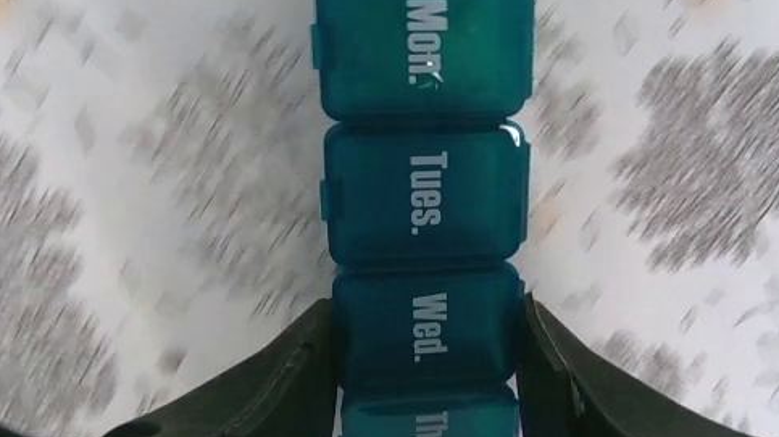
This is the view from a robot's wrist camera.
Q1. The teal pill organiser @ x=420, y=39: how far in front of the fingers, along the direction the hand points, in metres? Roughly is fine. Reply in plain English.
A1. To be level with the teal pill organiser @ x=420, y=39, the gripper must still advance 0.02 metres.

